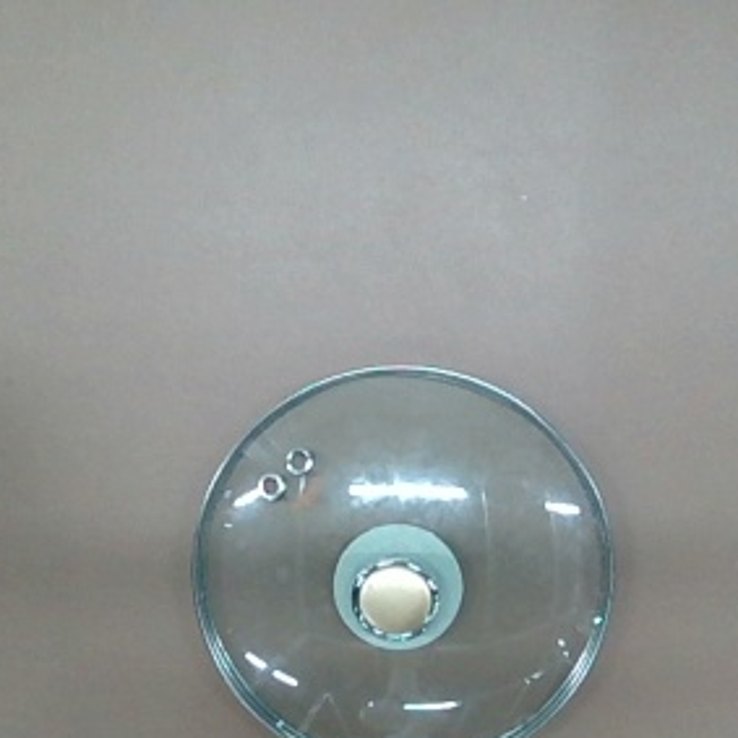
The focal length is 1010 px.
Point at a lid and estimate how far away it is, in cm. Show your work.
Location: (408, 541)
Edge pixels: (194, 572), (611, 572)
Apparent span = 611 - 194 = 417 px
True span ≈ 23.9 cm
Depth = focal length × true span / apparent span = 1010 × 23.9 / 417 = 57.9 cm
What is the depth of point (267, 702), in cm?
59.4
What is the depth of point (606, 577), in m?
0.574
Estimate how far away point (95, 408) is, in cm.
57.2
